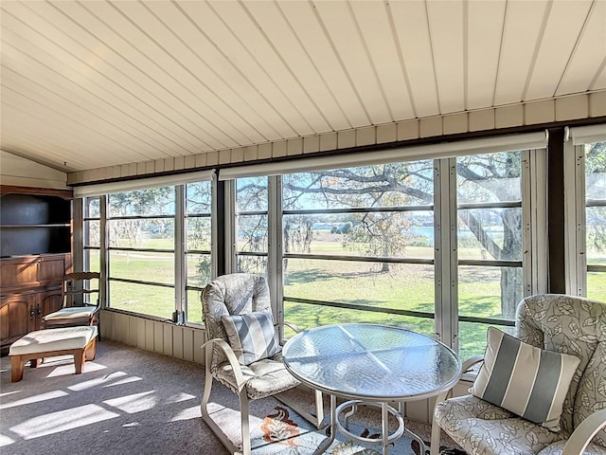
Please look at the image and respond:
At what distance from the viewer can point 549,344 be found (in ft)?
6.09

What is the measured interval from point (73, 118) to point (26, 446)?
2.67 m

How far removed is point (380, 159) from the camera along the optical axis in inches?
104

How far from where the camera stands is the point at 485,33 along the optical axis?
156 cm

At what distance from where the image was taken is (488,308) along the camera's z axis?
2.42 metres

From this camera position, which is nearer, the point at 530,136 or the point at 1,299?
the point at 530,136

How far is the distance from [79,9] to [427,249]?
8.94ft

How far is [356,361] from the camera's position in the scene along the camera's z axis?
6.34ft

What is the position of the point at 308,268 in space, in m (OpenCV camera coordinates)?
(0.05, 0.41, 3.18)

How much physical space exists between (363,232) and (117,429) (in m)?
2.52

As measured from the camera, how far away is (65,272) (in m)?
4.52

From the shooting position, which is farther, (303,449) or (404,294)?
(404,294)

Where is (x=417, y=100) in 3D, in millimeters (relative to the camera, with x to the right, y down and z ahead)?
(803, -897, 2223)

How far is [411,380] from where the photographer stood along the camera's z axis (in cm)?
168

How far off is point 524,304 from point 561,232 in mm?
588

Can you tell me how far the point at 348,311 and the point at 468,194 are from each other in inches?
56.6

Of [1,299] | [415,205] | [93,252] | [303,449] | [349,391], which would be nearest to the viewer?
[349,391]

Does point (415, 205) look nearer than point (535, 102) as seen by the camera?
No

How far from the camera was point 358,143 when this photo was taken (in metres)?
2.76

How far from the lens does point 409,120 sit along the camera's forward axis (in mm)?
2539

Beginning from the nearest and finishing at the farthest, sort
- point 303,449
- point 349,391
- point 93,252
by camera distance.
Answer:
1. point 349,391
2. point 303,449
3. point 93,252

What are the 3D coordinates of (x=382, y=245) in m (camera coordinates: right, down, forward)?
(0.71, 0.16, 2.82)

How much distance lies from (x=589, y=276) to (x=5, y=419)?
4542mm
